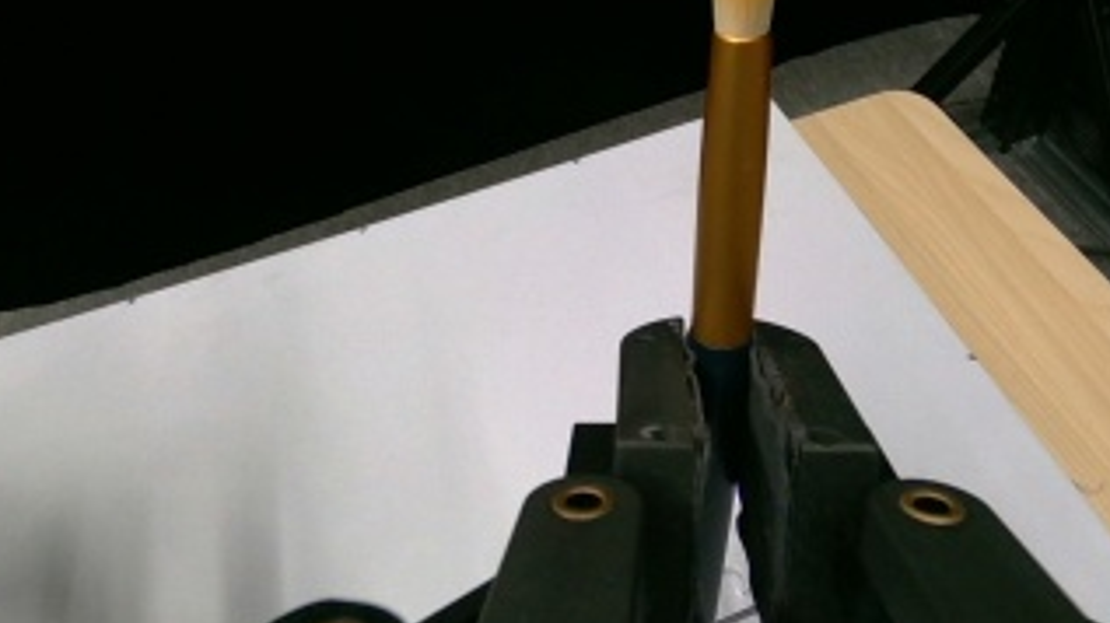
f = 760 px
The span of the gold ferrule at <737, 96> along its longest direction is 3.5 cm.
As far as I can tell, the gold ferrule at <737, 96> is 8.1 cm from the camera.
